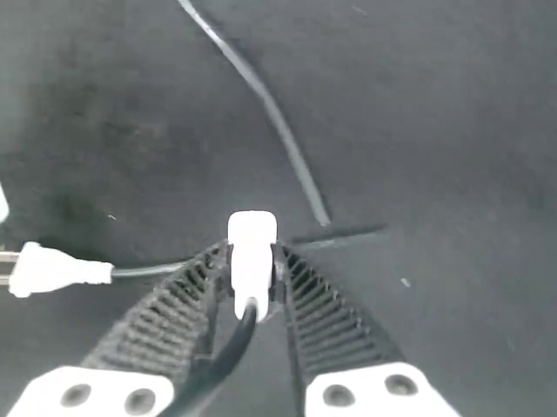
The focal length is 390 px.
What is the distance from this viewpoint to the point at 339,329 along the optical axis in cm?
8.9

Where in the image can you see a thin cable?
(270, 114)

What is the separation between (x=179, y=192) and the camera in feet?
0.58

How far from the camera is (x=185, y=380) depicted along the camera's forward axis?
0.08 m

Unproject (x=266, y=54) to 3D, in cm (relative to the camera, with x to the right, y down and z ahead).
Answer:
(-0.3, -6.1, 16.3)

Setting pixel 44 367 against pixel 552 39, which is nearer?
pixel 552 39

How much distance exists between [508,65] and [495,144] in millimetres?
32

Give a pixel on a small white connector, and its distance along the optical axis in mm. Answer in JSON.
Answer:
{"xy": [253, 240], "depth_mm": 124}

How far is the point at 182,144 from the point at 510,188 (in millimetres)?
146

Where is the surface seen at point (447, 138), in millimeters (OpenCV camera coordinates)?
(75, -28, 170)

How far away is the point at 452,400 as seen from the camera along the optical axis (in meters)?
0.20

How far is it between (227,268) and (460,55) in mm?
128

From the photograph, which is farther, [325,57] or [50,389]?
[325,57]

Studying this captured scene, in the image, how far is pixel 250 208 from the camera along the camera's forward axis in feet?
0.59

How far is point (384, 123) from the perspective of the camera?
0.554 ft

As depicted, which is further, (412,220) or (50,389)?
(412,220)

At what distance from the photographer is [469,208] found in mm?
178

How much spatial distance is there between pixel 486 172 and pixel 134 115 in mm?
155

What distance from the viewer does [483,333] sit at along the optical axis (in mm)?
194
